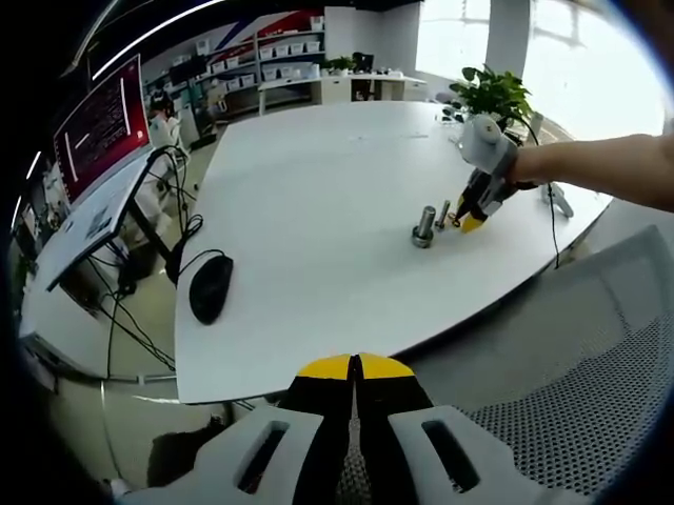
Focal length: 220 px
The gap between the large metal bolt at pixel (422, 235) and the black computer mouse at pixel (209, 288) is 28.8 cm.
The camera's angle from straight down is 40°.
